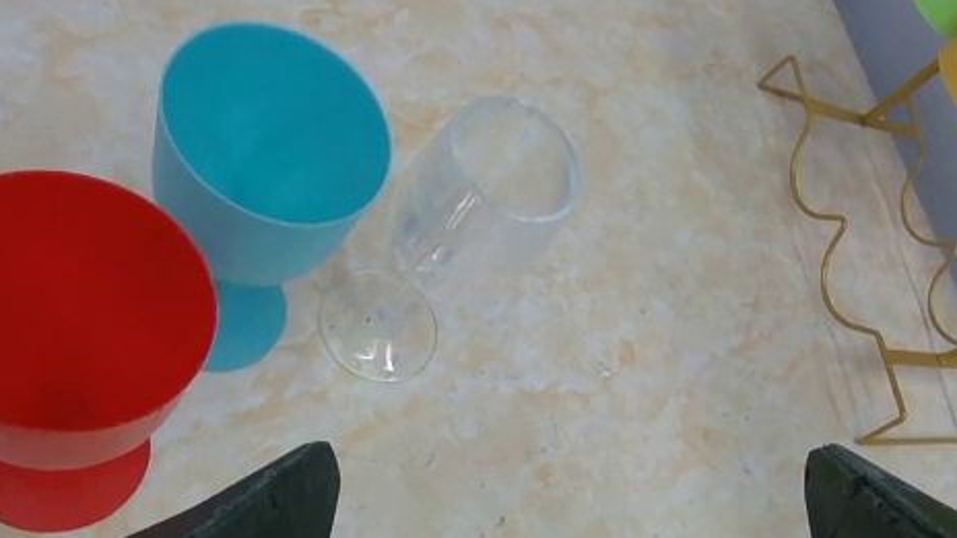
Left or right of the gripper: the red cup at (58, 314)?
Left, judging by the image.
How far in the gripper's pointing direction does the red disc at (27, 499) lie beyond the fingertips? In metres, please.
Approximately 0.092 metres.
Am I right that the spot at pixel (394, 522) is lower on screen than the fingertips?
Yes.
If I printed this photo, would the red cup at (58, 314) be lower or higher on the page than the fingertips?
The red cup at (58, 314) is higher in the photo.
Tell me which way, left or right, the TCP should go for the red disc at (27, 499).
Left, judging by the image.
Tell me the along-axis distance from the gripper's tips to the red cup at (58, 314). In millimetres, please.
Close to 112 millimetres.
